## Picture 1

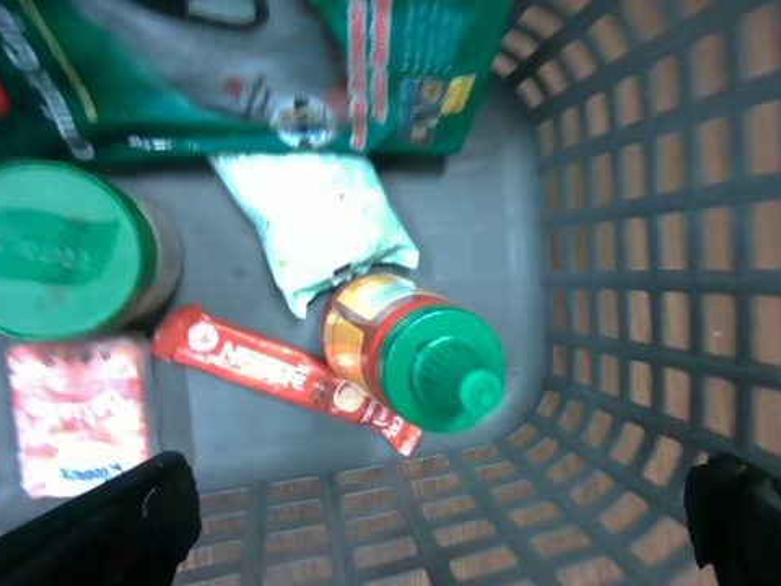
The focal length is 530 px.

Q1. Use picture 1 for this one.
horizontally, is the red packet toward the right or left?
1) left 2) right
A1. 1

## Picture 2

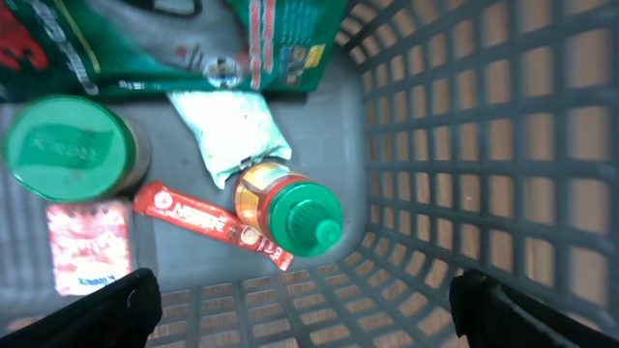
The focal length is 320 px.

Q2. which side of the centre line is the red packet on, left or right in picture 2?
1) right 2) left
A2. 2

